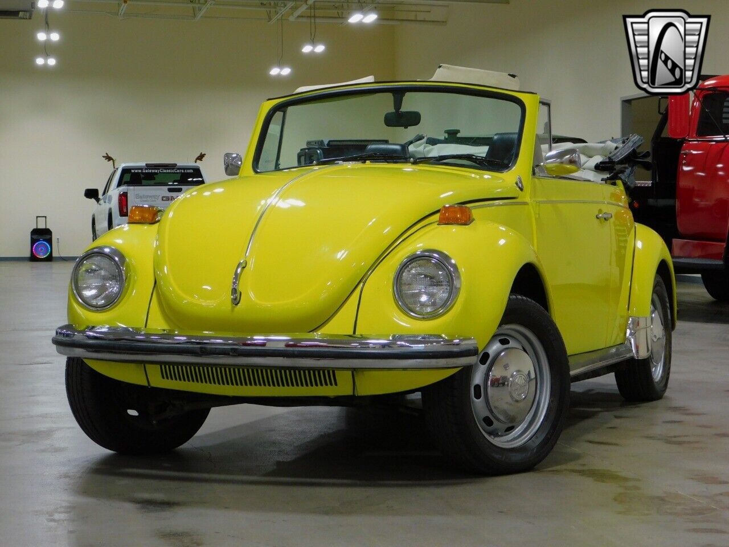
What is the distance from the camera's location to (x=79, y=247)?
2341 centimetres

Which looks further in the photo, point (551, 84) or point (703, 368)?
point (551, 84)

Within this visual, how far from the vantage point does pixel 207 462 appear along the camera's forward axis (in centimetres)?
390

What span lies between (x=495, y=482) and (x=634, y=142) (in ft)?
26.9

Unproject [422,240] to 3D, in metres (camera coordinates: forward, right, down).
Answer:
(3.41, 0.20, -0.11)

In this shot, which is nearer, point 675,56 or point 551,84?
point 675,56

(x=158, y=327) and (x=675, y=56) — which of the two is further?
(x=675, y=56)

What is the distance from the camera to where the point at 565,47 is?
17.4m

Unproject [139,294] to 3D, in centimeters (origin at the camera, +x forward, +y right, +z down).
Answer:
(364, -82, 8)

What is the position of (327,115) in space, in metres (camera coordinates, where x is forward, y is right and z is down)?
(4.73, -0.17, -0.75)

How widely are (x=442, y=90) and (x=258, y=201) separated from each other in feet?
4.02

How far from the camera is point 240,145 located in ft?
80.4

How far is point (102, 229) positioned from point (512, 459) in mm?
15593

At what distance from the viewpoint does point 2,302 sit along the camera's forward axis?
1145 cm

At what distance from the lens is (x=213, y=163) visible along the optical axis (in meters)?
24.2

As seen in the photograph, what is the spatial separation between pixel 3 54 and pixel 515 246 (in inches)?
850

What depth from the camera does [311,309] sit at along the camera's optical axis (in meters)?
3.34

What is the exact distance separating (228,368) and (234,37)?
22.0 meters

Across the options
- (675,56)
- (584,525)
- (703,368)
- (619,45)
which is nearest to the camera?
(584,525)

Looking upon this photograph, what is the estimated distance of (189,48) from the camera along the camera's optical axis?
2398 cm

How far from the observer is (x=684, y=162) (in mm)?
9156

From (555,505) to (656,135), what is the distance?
714cm

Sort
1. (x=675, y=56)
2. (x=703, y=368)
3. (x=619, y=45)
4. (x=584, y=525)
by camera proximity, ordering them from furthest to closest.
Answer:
(x=619, y=45) → (x=675, y=56) → (x=703, y=368) → (x=584, y=525)
